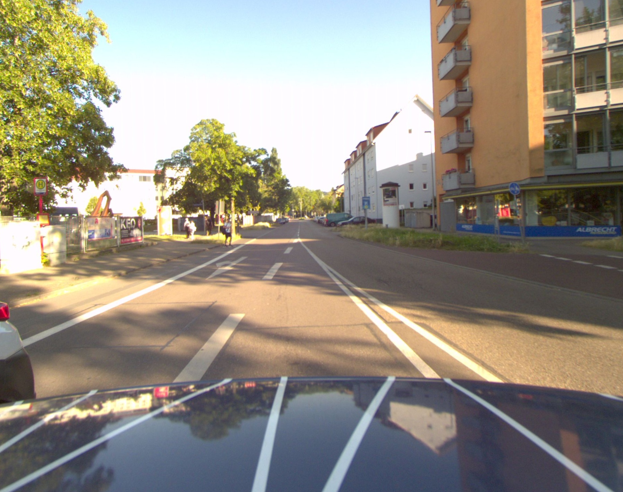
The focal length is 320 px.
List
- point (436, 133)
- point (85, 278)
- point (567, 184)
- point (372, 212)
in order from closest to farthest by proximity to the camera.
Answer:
point (85, 278) < point (567, 184) < point (436, 133) < point (372, 212)

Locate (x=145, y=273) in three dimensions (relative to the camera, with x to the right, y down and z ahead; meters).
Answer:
(-5.78, 0.93, 10.58)

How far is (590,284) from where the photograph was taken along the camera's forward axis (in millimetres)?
8233

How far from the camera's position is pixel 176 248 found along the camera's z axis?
17940 mm

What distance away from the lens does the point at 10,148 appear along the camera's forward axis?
12003mm

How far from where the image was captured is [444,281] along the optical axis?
8660 millimetres

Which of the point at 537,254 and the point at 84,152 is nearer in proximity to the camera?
the point at 537,254

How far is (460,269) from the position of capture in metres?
10.3

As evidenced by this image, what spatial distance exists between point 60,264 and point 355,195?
59724 mm

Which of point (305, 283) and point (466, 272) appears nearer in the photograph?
point (305, 283)

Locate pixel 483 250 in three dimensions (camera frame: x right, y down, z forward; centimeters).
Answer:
(674, 14, 1341)

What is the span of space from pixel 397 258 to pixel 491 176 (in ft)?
37.7

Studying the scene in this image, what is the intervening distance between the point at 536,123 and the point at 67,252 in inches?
850

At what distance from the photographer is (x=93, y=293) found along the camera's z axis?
7.63m

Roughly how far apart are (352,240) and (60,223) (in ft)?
51.8

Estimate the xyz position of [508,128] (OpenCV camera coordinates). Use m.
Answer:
(10.80, -6.58, 18.14)

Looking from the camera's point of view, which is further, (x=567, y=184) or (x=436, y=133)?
(x=436, y=133)

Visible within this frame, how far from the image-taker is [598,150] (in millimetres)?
16428

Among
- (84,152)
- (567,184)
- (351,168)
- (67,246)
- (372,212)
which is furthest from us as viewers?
(351,168)

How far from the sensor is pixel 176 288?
794 centimetres

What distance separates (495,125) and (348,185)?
57.3 m

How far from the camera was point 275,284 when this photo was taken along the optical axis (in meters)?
8.18

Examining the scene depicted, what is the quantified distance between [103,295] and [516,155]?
65.5ft
